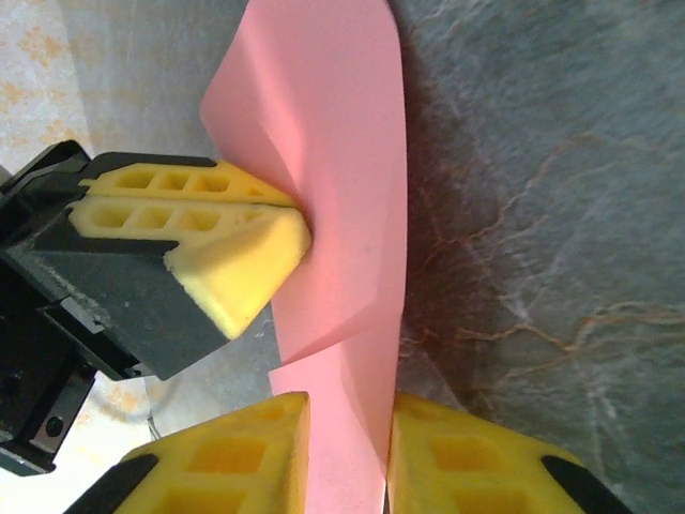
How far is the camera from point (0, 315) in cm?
11.1

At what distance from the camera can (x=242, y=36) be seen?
0.443 ft

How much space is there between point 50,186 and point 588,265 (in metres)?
0.140

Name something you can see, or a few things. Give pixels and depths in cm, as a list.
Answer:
- paper (343,161): 10.6 cm

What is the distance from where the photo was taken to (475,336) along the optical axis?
3.34 inches

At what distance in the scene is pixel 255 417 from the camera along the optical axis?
77 mm

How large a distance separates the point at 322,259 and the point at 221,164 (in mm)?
50

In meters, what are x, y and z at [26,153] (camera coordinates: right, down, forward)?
(-0.468, -0.146, 0.604)

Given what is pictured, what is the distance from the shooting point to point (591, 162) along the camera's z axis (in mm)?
61

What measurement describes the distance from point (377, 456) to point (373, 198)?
0.068m

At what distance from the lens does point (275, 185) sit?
5.36 inches

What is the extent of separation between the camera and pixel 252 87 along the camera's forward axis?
0.137 meters

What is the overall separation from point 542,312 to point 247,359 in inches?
6.40

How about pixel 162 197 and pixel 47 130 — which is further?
pixel 47 130

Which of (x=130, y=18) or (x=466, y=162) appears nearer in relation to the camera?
(x=466, y=162)

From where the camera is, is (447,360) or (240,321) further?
(240,321)

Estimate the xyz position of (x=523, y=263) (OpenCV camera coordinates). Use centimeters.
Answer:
(3.1, 0.2, 7.3)

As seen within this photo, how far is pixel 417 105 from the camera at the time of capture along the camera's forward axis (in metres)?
0.086
